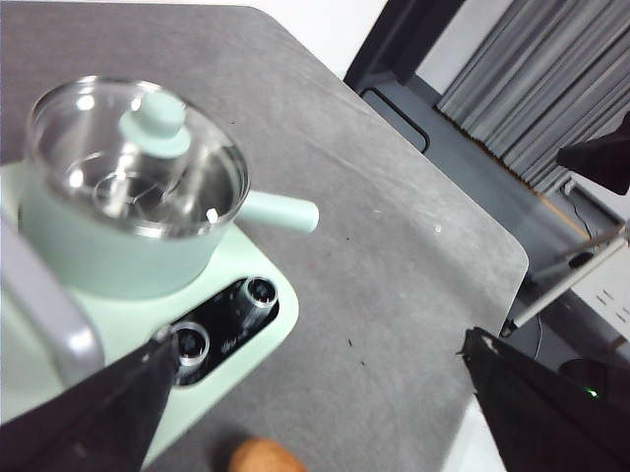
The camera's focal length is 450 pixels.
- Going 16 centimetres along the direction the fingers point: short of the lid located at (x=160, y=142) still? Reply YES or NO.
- YES
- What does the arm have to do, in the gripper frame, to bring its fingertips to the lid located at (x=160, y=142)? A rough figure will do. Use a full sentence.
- The gripper should go 5 inches to the left, 1 inch up and 9 inches forward.
